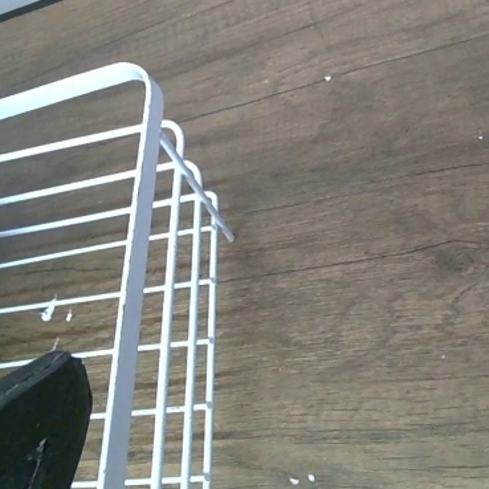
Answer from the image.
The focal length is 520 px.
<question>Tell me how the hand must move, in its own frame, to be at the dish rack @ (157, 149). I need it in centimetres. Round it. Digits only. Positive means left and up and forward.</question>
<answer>(7, 0, 12)</answer>
